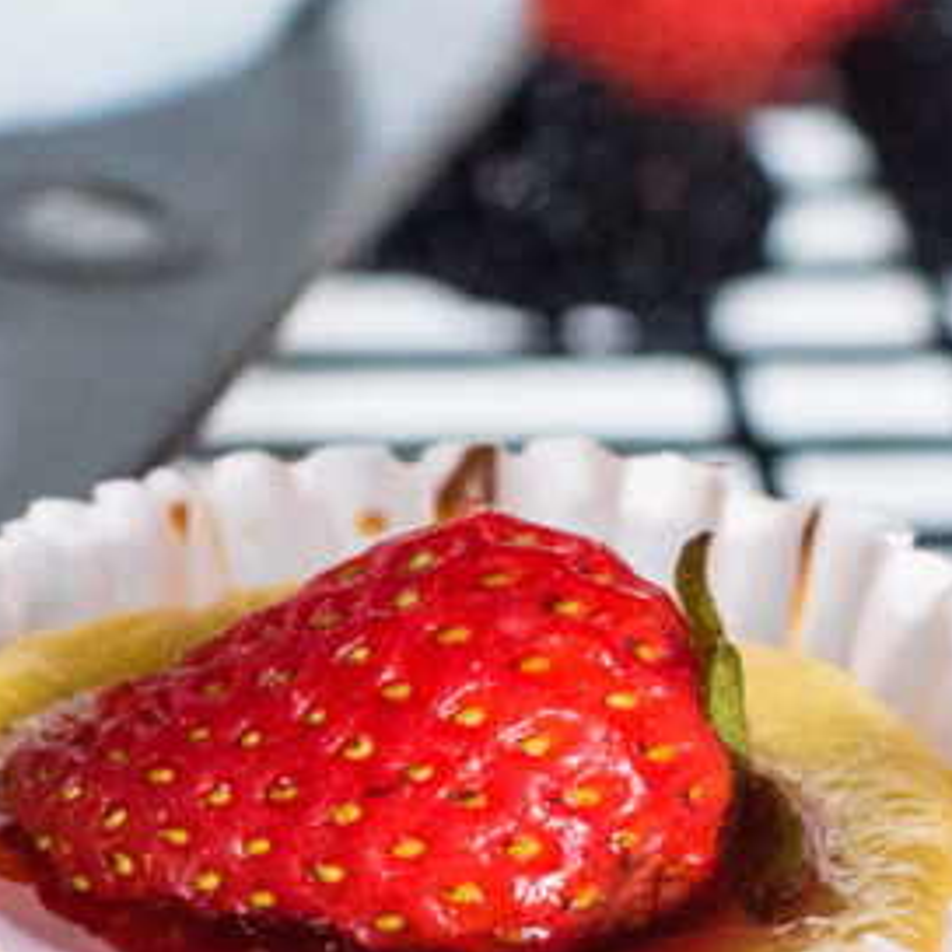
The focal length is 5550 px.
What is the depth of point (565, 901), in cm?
29.3
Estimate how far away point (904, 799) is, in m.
0.306
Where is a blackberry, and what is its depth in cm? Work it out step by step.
Position in the image: (593, 208)
Edges: (390, 229), (771, 204)
Span in the image = √((771 − 390)² + (229 − 204)²) = 382 px
Real span ≈ 3.1 cm
Distance = focal length × real span ÷ span in the image = 5550 × 3.1 ÷ 382 = 45.0 cm
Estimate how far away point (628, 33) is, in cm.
46.4
